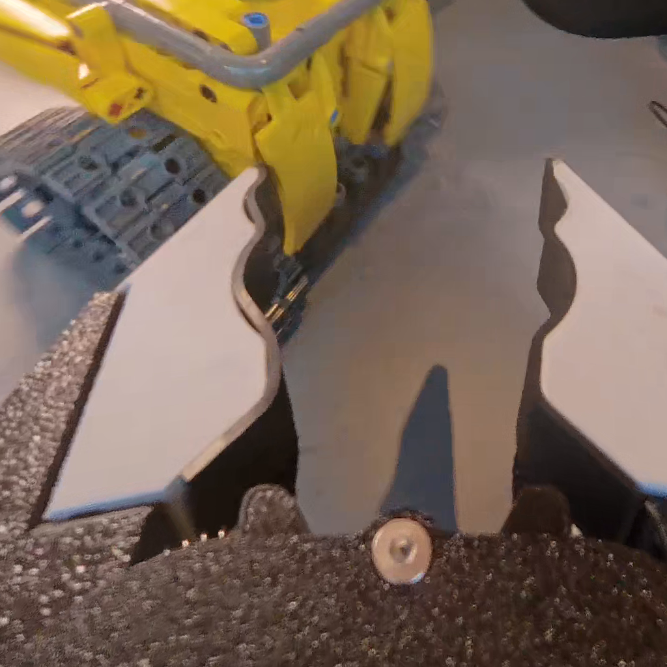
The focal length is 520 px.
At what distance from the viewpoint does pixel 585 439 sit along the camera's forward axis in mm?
67

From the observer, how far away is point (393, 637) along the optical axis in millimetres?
53

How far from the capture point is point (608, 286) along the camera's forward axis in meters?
0.09

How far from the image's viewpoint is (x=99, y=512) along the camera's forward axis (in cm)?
7.0

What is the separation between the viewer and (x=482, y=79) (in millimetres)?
284

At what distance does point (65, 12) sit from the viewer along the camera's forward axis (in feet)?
0.46

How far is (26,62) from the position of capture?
15.7 cm

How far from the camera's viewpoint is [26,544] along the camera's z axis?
0.07 m

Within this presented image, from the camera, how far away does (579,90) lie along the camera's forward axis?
0.28 metres
